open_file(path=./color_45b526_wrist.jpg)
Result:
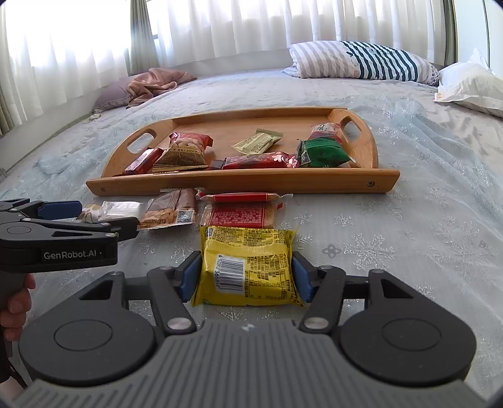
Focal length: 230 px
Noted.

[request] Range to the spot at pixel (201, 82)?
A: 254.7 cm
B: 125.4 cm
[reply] B
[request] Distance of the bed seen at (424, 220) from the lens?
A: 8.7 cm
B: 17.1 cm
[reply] B
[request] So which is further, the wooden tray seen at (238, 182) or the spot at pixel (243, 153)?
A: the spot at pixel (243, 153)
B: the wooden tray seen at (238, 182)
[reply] A
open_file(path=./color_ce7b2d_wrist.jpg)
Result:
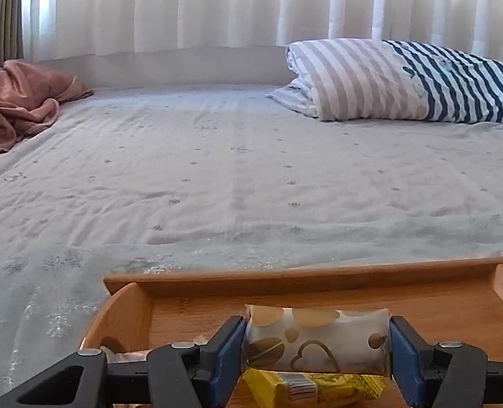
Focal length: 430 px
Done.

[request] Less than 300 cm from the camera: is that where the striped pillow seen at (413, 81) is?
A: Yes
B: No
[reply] A
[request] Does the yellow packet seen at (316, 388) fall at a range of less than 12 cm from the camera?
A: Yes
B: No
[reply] B
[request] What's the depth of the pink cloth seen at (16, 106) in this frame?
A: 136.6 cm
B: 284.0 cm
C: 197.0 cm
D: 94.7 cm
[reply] D
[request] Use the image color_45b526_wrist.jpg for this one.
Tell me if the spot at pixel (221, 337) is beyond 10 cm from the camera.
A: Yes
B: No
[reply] B
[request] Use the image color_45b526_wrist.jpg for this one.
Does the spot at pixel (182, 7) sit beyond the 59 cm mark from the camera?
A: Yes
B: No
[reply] A
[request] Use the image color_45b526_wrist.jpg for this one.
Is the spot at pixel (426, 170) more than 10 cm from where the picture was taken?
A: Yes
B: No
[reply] A
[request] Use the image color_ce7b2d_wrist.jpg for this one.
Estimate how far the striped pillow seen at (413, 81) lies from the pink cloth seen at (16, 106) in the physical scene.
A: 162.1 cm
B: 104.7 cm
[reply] B
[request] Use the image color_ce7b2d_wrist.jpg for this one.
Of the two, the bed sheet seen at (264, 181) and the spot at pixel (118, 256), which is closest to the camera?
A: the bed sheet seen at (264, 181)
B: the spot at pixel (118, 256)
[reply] B
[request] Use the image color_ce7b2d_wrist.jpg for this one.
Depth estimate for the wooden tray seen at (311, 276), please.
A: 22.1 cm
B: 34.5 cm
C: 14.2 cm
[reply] B
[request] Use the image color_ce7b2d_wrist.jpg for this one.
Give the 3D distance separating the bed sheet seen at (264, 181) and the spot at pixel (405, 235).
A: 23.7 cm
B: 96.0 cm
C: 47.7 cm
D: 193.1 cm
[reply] A
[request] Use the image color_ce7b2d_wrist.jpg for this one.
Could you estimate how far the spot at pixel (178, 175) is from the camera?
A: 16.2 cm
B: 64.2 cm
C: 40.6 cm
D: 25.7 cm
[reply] B
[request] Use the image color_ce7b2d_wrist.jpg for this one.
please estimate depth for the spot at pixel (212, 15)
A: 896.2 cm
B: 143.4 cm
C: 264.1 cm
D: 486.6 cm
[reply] B
